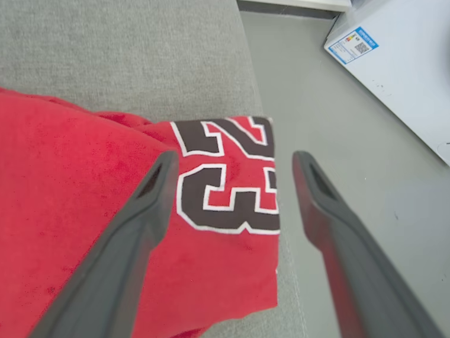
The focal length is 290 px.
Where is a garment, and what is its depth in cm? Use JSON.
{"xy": [2, 181], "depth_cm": 13.1}
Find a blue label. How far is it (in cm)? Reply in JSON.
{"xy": [353, 44], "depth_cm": 72.8}
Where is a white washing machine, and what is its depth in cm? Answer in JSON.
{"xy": [417, 86], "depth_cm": 73.2}
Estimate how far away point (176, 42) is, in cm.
22.6
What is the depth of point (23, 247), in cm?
12.9
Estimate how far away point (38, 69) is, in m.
0.18
